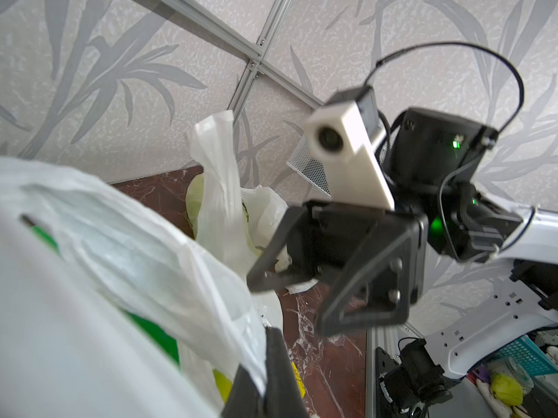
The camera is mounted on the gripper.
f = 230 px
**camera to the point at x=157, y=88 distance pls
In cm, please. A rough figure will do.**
52

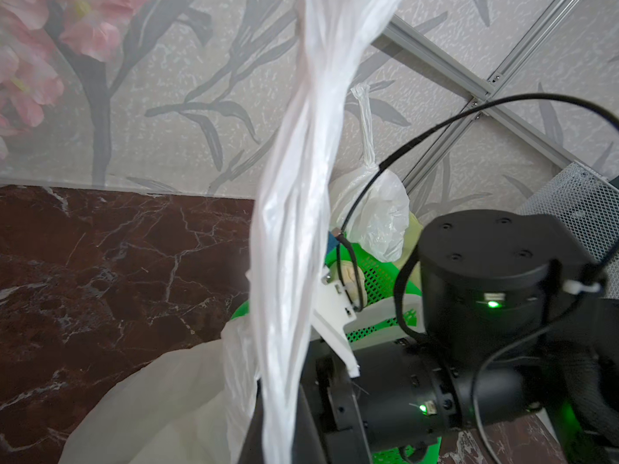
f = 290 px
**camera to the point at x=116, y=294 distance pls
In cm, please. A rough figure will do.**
37

